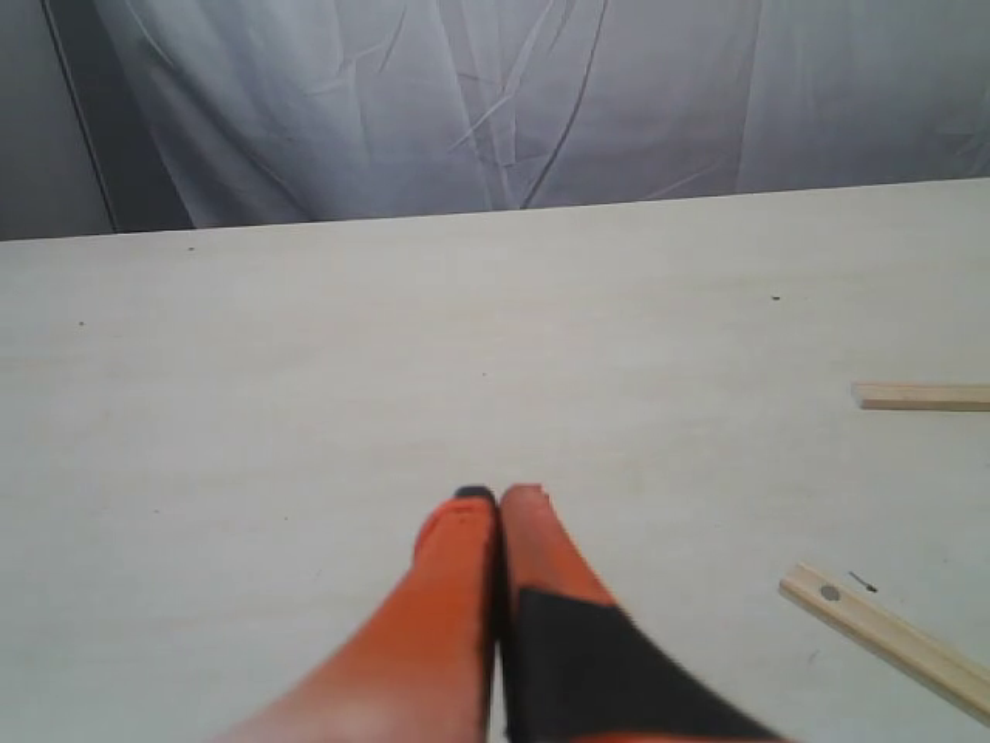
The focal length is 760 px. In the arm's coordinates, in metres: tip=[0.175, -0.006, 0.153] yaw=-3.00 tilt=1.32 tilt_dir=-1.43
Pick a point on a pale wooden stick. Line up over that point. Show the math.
Pale wooden stick: at (944, 669)
Spot straight below the gripper: below the picture
Offset right in the picture ≈ 0.170 m
Offset up in the picture ≈ 0.089 m
Picture right, in the arm's axes = (cos(yaw), sin(yaw)) = (cos(-3.00), sin(-3.00)) = (-0.990, -0.141)
Picture up, in the arm's axes = (-sin(yaw), cos(yaw)) = (0.141, -0.990)
Move = offset right * picture right + offset up * picture up = 0.170 * (-0.990, -0.141) + 0.089 * (0.141, -0.990) = (-0.156, -0.112) m
Target = tip + move = (0.175, -0.006) + (-0.156, -0.112) = (0.019, -0.118) m
Length of the move = sqrt((-0.156)^2 + (-0.112)^2) = 0.192 m
Already lined up (within 0.02 m)? 0.192 >= 0.02, so no
